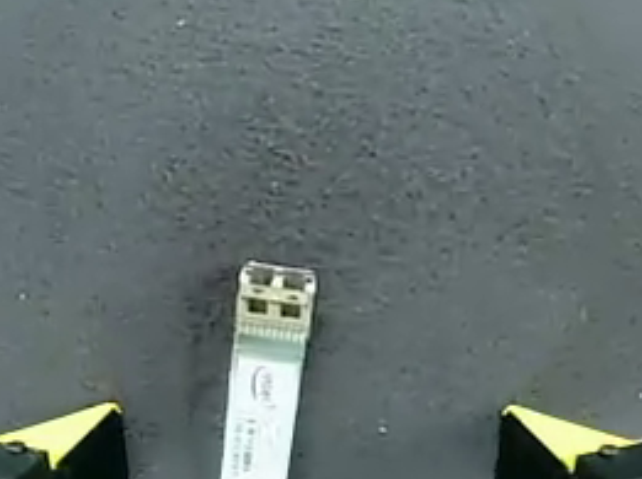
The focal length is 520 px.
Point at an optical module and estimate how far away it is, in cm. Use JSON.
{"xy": [264, 421], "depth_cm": 9.5}
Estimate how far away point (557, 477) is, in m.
0.07
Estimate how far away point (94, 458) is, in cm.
8.5
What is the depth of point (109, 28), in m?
0.10
